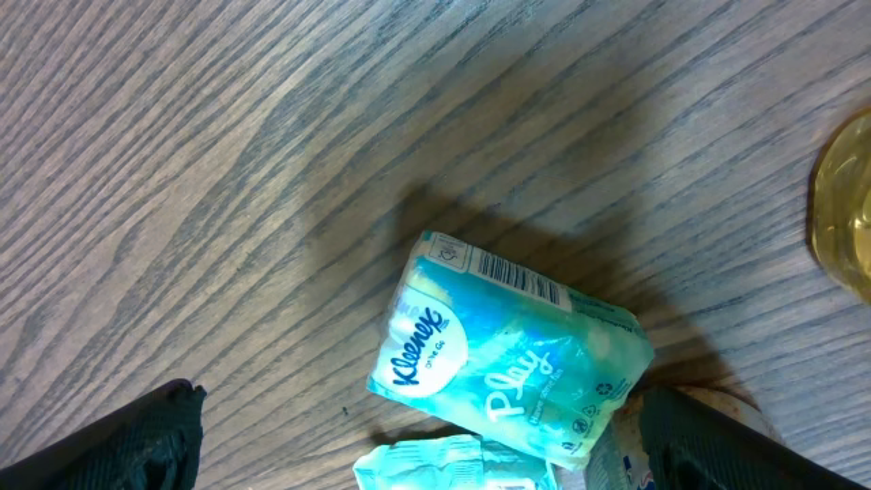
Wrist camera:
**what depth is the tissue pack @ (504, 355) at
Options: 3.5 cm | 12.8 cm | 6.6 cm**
12.8 cm

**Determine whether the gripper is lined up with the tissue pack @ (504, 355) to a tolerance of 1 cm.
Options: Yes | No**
No

